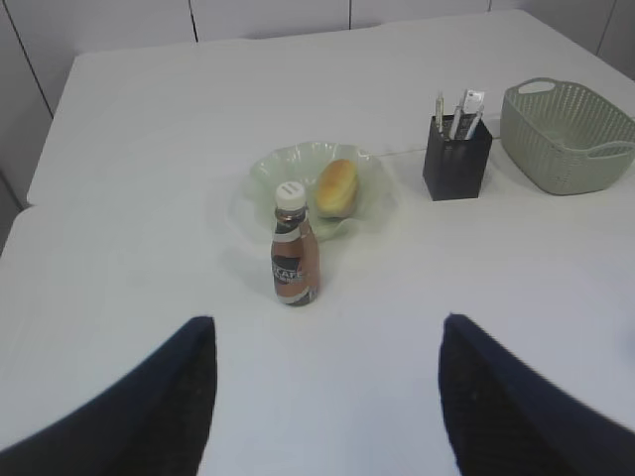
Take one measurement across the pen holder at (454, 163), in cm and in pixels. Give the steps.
Real span ≈ 12.5 cm
Edge pixels: (450, 198), (463, 116)
Span in pixels = √((463 − 450)² + (198 − 116)²) = 83 px
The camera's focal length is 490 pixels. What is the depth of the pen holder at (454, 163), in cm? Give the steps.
Distance from the camera = focal length × real span ÷ span in pixels = 490 × 12.5 ÷ 83 = 73.8 cm
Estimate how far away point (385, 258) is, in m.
0.670
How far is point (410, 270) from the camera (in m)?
0.652
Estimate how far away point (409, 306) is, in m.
0.607
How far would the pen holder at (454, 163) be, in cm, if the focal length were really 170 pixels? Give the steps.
Distance from the camera = focal length × real span ÷ span in pixels = 170 × 12.5 ÷ 83 = 25.6 cm
